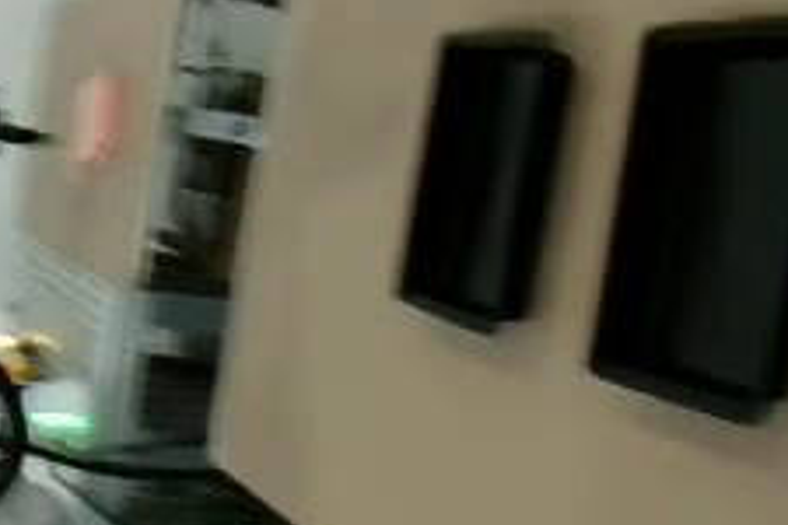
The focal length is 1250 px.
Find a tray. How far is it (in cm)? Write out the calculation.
Location: (737, 110)
Edge pixels: (686, 407), (752, 21)
Apparent size = √((752 - 686)² + (407 - 21)²) = 392 px
Actual size ≈ 19.1 cm
Distance from the camera = focal length · actual size / apparent size = 1250 · 19.1 / 392 = 60.9 cm
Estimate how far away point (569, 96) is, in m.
0.758
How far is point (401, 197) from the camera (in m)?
0.943
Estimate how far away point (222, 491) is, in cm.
249.1
